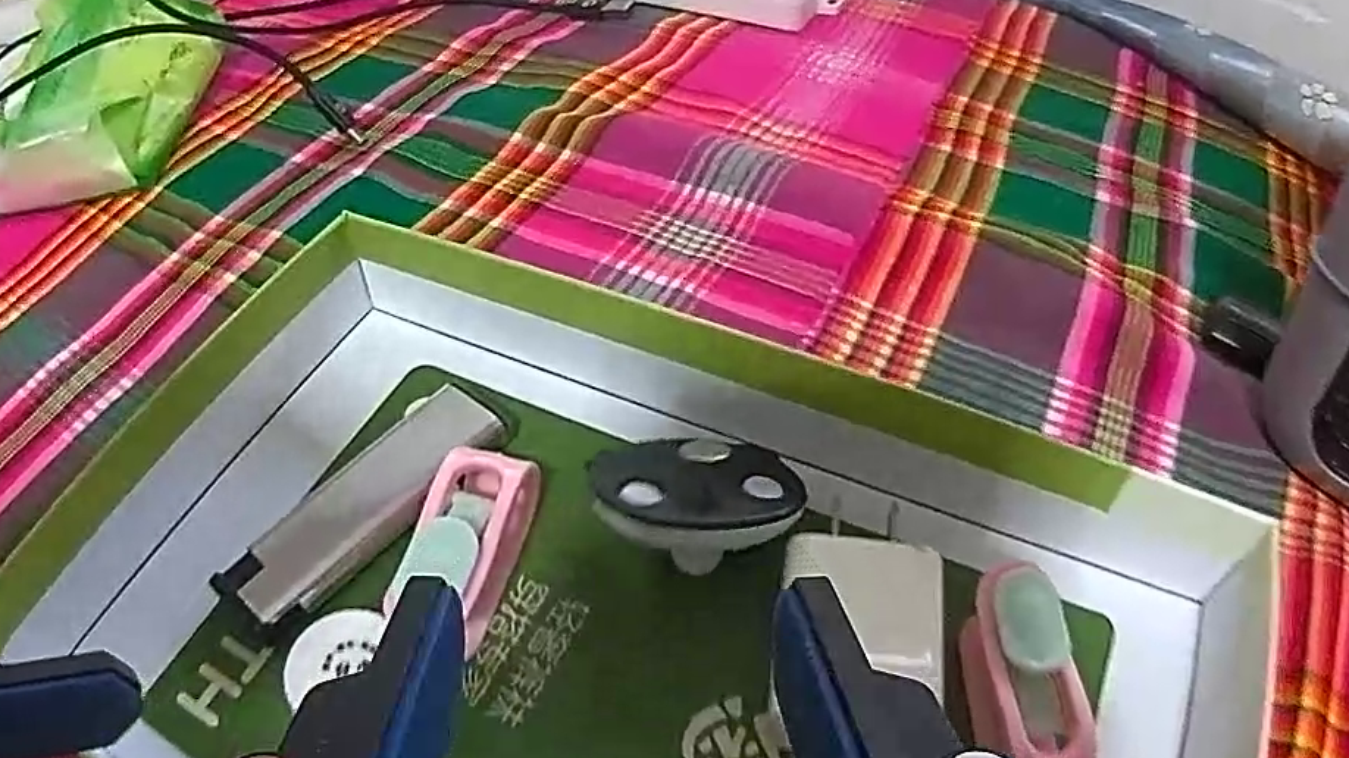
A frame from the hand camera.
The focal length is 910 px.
> If this image were rotated a full 360 degrees, on which side of the pink clip would the black round disc be, right or left?
Right.
> Is a leftward sweep from the image centre the one that risks meeting the silver lighter?
Yes.
> If the black round disc and the pink clip swapped places, which one would move rightward in the picture, the pink clip or the black round disc?
The pink clip.
